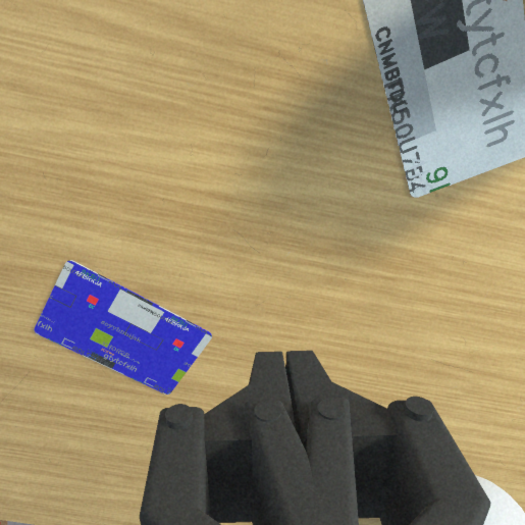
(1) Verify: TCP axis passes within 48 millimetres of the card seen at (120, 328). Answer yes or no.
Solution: No
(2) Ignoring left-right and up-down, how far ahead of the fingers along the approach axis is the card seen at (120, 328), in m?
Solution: 0.12 metres
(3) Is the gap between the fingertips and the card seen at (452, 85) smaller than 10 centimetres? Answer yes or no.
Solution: No
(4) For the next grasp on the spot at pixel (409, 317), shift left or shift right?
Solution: Right
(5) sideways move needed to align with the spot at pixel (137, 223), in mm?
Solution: Left 57 millimetres
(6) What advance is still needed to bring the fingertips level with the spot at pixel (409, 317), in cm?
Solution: 12 centimetres
